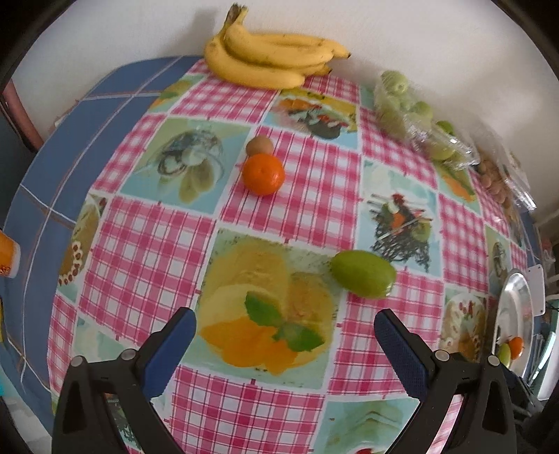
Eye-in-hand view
**Question:** A sideways reach starts at the green fruit near (360, 271) and ends at the small brown fruit near (259, 144). Which image direction is that, left or right?
**Answer:** Left

**Question:** To drag the green fruit near (360, 271) away from the small brown fruit near (259, 144), should I pull it leftward in the picture?
**Answer:** No

